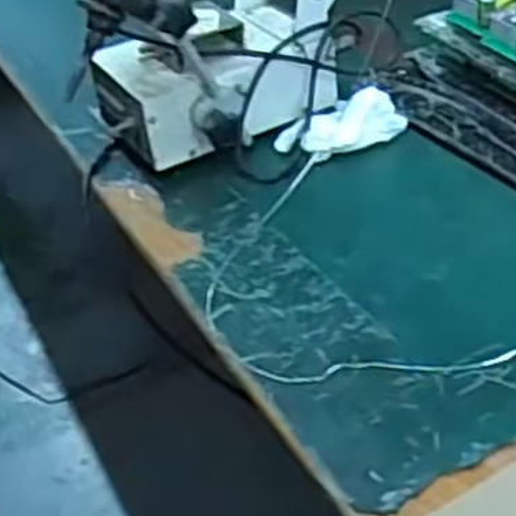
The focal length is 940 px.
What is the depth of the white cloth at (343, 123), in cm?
77.0
